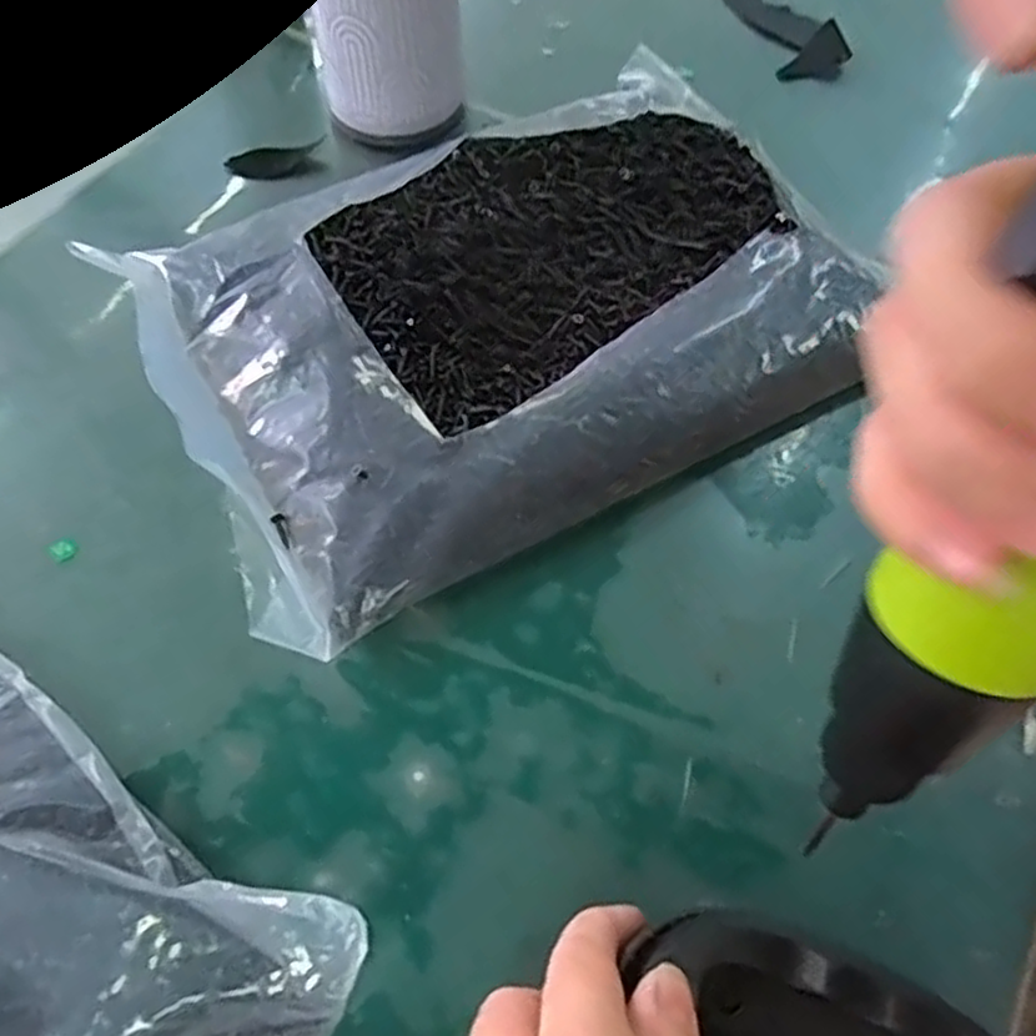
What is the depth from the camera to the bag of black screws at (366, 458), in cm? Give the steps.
Opposite edges: (240, 582), (880, 277)
Actual size across the view ≈ 30.5 cm
Size in pixels = sqrt((880 - 240)^2 + (582 - 277)^2) = 709 px
Focal length ≈ 870 px
Depth = focal length * actual size / size in pixels = 870 * 30.5 / 709 = 37.4 cm
